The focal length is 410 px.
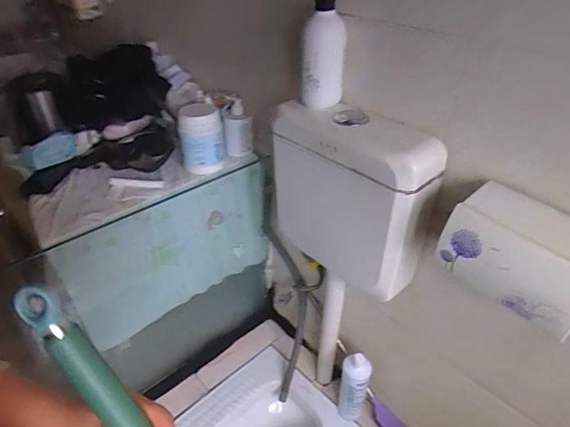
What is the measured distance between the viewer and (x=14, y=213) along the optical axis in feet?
3.102

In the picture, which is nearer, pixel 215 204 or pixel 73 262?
pixel 73 262

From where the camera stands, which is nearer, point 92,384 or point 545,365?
point 92,384

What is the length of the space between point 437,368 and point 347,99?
2.269 feet

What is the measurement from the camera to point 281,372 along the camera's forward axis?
1.343 metres

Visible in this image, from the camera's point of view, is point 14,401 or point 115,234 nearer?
point 14,401

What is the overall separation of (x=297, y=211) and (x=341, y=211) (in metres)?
0.150

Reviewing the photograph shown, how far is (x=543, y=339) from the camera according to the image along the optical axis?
78.2cm

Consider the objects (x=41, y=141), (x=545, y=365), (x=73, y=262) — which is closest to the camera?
(x=545, y=365)

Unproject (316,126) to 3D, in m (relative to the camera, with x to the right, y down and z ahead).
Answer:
(0.062, -0.174, 0.832)

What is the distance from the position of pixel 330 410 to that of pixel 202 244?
65.0 cm

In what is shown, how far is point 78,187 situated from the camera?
98.9cm

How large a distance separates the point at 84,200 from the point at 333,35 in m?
0.669

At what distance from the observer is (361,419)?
1218mm

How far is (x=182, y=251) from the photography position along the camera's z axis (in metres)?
1.081

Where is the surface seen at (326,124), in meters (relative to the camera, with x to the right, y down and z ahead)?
(0.079, -0.172, 0.801)

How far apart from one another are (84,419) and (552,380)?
834 millimetres

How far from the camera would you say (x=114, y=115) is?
1100mm

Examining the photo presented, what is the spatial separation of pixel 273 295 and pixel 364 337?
401 millimetres

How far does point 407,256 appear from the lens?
0.820 m

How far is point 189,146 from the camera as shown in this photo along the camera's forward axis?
101.3 cm

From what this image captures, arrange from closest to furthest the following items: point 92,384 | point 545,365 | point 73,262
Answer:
1. point 92,384
2. point 545,365
3. point 73,262

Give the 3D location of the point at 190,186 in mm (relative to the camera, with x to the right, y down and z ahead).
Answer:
(-238, -68, 1017)
